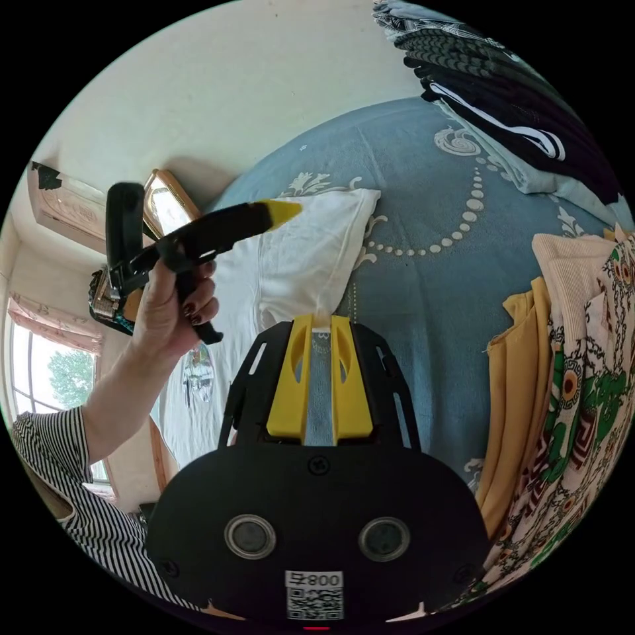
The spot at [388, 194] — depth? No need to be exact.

0.22m.

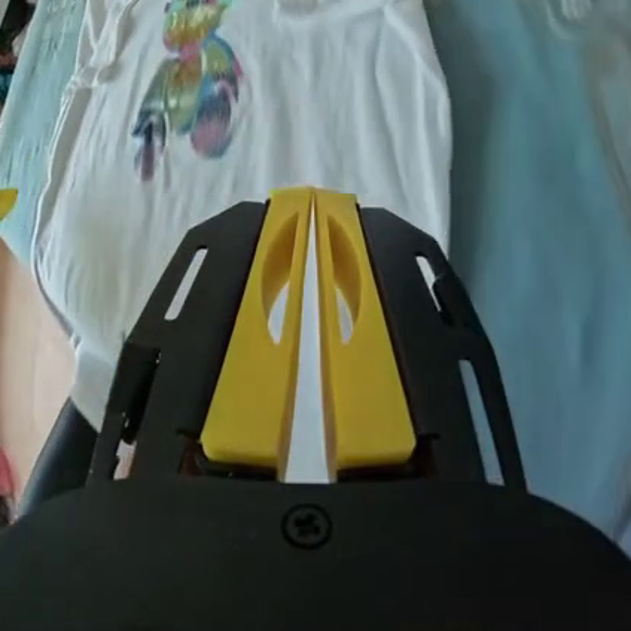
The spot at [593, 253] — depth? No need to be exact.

0.20m.

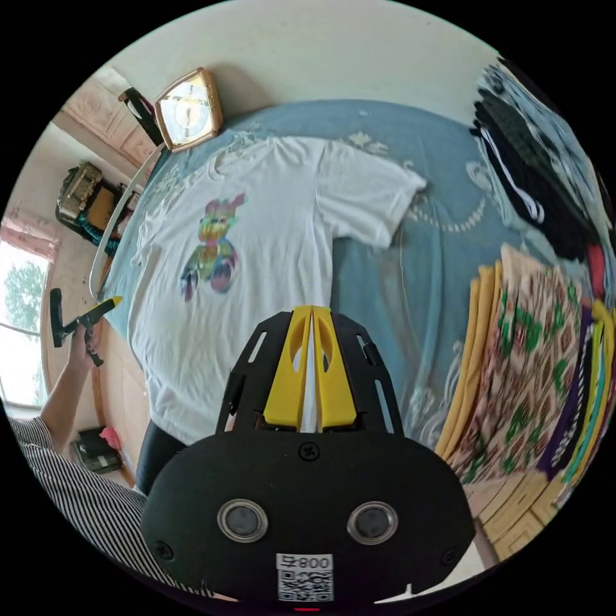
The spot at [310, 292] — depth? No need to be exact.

0.30m.

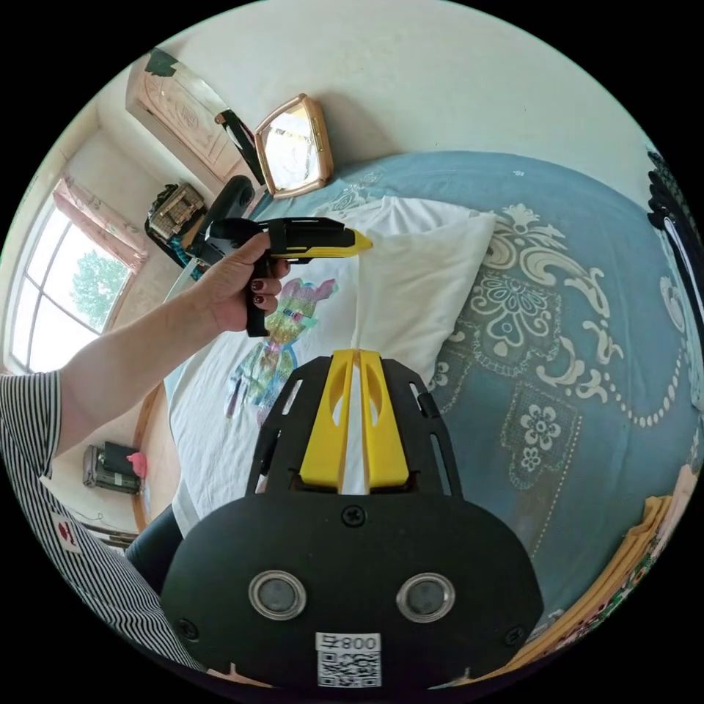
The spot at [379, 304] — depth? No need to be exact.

0.24m.

